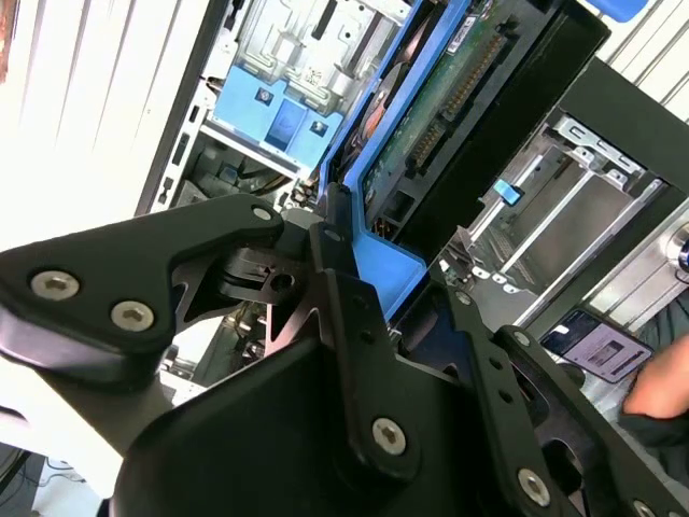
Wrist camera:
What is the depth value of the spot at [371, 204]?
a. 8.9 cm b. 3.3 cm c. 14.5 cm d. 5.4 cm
c

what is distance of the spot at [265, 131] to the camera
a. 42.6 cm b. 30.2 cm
b

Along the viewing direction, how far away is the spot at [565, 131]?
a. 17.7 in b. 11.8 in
b

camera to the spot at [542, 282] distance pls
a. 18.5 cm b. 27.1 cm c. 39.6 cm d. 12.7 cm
c

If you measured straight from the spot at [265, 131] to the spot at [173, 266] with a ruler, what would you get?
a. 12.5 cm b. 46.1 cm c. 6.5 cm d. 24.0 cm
d

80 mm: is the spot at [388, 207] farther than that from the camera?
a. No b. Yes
b

